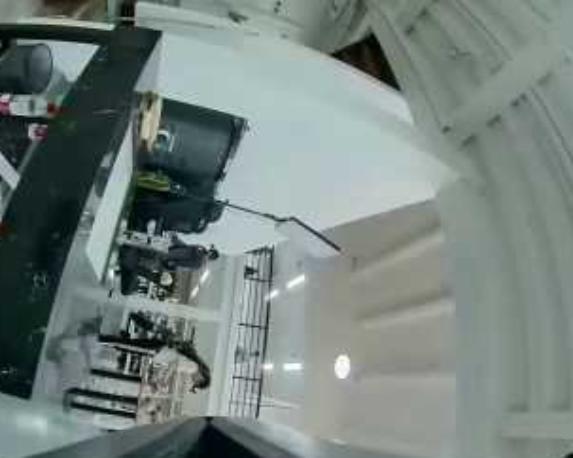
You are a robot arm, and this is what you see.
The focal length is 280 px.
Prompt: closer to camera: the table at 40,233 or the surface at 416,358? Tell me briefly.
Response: That's the table at 40,233.

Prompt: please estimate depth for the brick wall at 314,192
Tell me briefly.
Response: I can't see the brick wall here.

